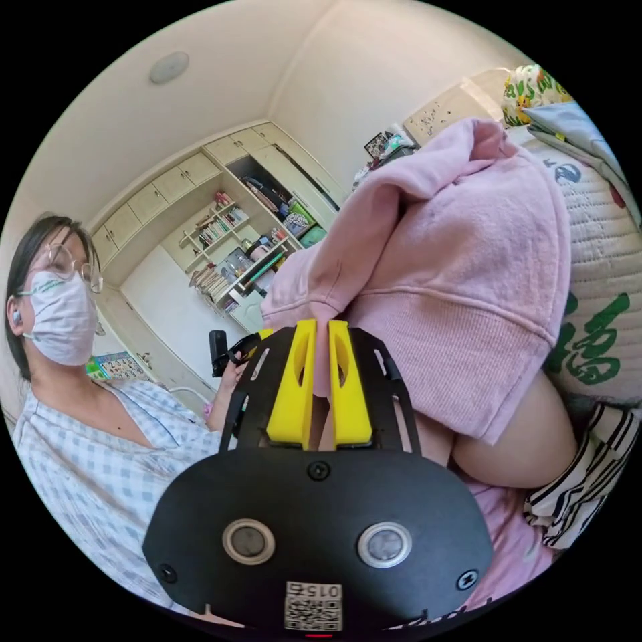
Could you estimate how far the spot at column 200, row 229 is from the camera? -> The camera is 2.51 metres from the spot at column 200, row 229.
What's the distance to the spot at column 182, row 245 from the camera position? -> The spot at column 182, row 245 sits about 2.48 metres away.
Tell me how far into the scene the spot at column 249, row 315 sits, measured from the camera. -> Roughly 2.39 metres from the viewpoint.
From this vantage point, how far off is the spot at column 221, row 287? -> That's 2.26 metres.
Distance, the spot at column 200, row 229 to the spot at column 231, row 279? -> Around 1.17 metres, point to point.
Along the viewing direction, how far away is the spot at column 277, row 172? -> It's 2.42 metres away.
How far does the spot at column 341, row 170 lie from the point of view of this shot? -> The camera is 2.59 metres from the spot at column 341, row 170.
